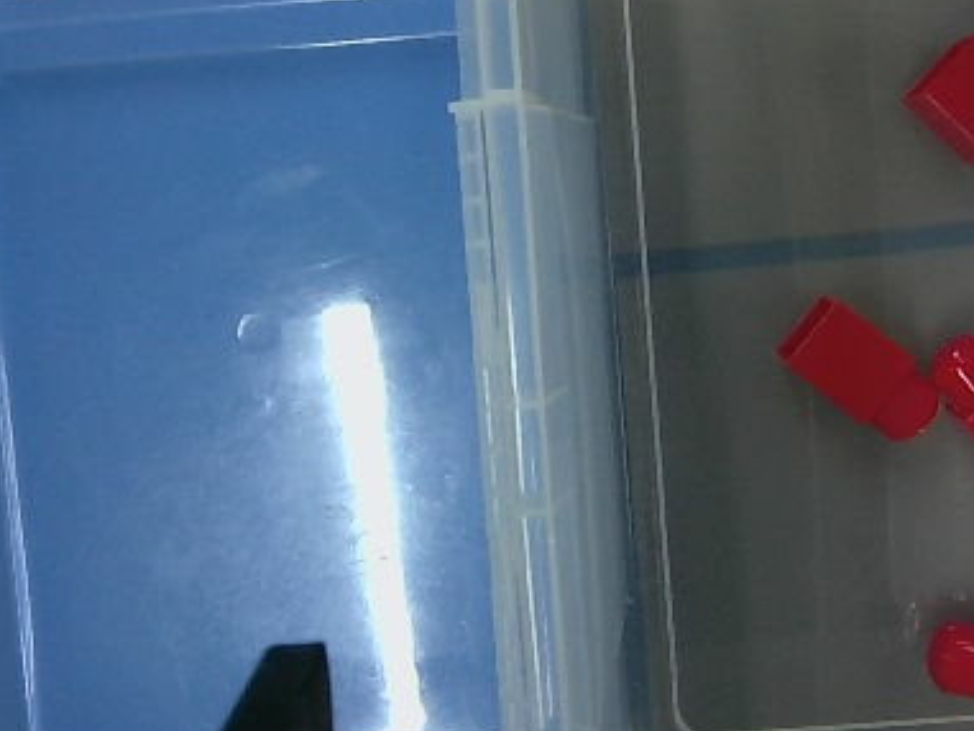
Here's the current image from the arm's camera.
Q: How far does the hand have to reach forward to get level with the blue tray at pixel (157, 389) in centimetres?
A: Something like 31 centimetres.
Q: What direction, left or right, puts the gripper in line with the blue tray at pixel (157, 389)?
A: It's left for the blue tray at pixel (157, 389).
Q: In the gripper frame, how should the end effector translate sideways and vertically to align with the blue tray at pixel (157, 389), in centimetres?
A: Move the gripper 19 centimetres left and 4 centimetres down.
